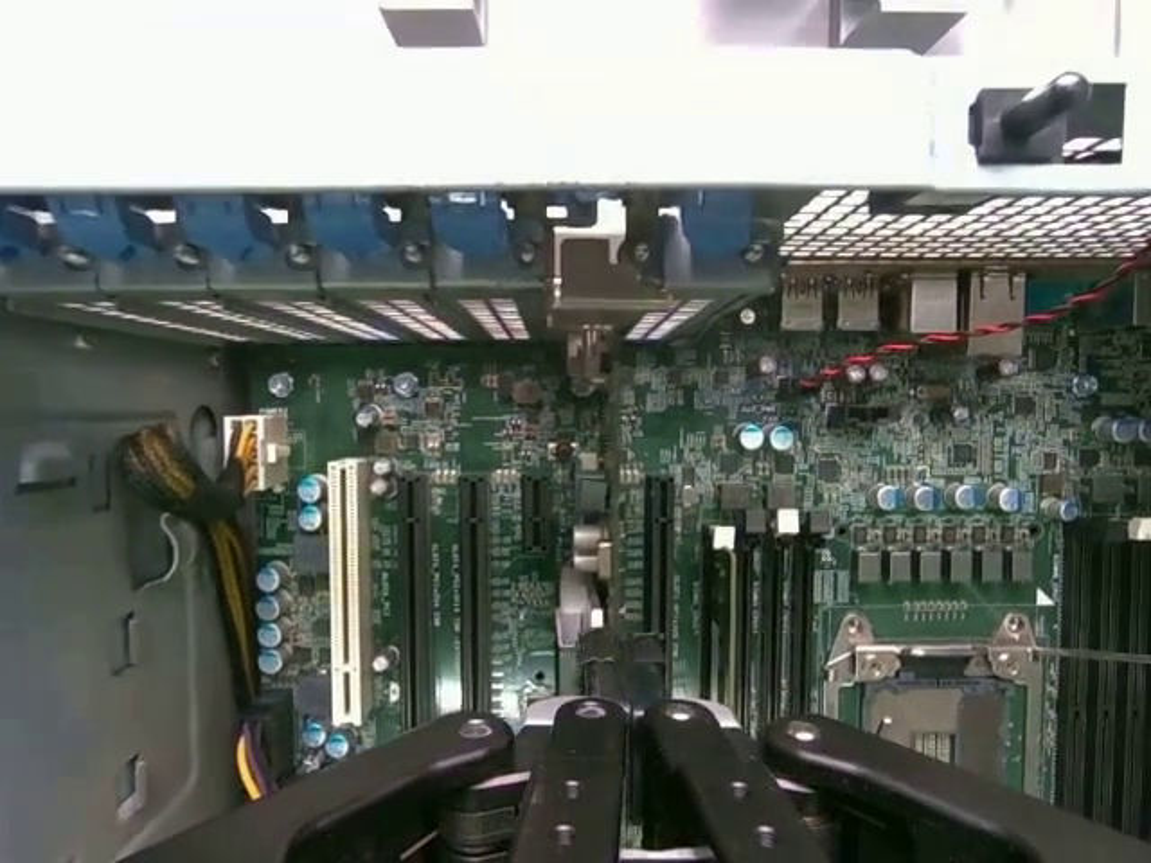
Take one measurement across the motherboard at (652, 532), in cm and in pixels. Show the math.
Actual size ≈ 27.6 cm
Endpoints: (257, 518), (1068, 548)
Size in the image = √((1068 − 257)² + (548 − 518)²) = 812 px
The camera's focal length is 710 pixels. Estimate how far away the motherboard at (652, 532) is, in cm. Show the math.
Depth = focal length × actual size / size in the image = 710 × 27.6 / 812 = 24.1 cm
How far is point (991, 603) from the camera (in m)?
0.240
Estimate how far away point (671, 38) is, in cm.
24.7
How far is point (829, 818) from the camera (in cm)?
9.5
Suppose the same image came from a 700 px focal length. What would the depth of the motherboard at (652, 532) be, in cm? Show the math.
Depth = focal length × actual size / size in the image = 700 × 27.6 / 812 = 23.8 cm
